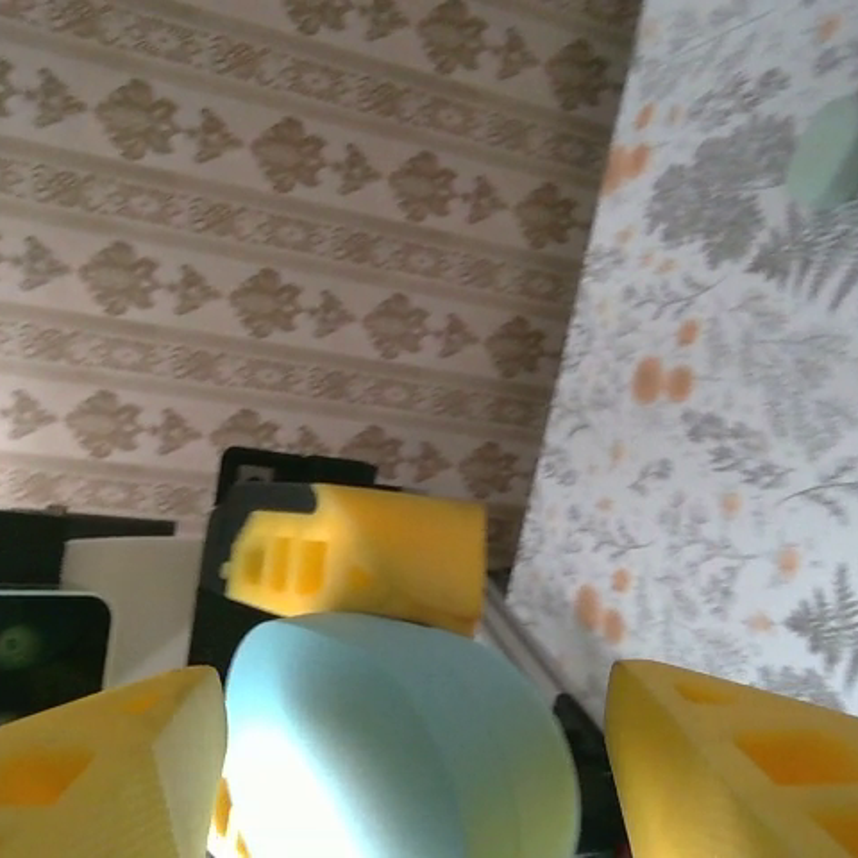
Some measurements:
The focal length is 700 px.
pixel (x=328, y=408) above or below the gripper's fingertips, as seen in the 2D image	above
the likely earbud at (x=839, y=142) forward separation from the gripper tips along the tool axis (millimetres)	343
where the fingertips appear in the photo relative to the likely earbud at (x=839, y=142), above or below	below
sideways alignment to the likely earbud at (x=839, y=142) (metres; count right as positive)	+0.241
